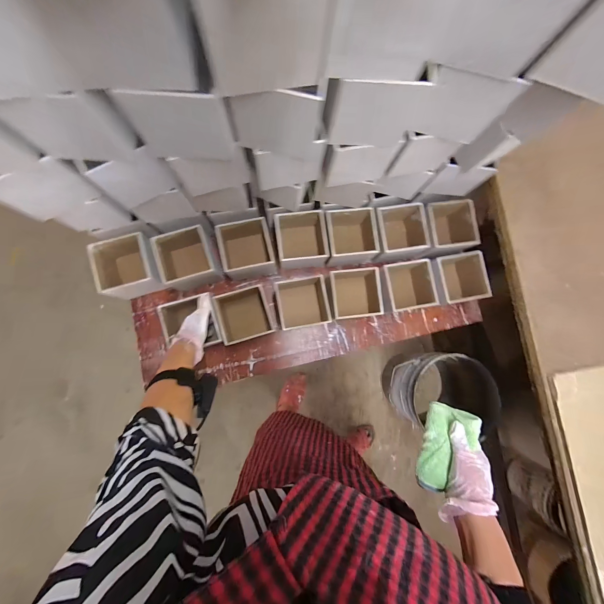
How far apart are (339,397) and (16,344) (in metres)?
1.377

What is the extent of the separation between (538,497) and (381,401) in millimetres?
641

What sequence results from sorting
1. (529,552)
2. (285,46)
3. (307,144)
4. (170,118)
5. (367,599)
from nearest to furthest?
(367,599) → (285,46) → (170,118) → (307,144) → (529,552)

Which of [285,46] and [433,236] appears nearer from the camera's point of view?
[285,46]

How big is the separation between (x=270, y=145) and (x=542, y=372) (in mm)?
676

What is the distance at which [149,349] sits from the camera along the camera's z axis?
673mm

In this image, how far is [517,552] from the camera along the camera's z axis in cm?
102.0

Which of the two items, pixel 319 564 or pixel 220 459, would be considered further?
pixel 220 459

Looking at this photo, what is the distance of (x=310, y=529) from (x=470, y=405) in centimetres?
110.2

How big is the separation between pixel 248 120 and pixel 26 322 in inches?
53.52

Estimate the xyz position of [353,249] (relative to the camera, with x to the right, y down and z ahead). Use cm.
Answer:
(14.6, -15.0, 75.9)

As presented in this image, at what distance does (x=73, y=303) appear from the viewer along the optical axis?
118.8 centimetres

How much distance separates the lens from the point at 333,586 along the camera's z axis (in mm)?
183

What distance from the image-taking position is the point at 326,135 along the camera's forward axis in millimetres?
406

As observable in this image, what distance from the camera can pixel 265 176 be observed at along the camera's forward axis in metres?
0.465

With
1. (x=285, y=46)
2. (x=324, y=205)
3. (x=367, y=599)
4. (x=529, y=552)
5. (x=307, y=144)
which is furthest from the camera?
(x=529, y=552)

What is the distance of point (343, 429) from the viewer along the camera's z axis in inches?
45.60

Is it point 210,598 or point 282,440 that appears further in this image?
point 282,440

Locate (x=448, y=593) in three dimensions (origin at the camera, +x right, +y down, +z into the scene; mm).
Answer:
(112, 223, 202)

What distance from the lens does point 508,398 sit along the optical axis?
110.9cm

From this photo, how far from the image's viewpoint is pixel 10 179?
1.235 ft

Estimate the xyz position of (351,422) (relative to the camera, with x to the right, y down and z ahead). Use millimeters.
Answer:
(217, 530, 1168)

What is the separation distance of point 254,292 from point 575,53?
24.32 inches
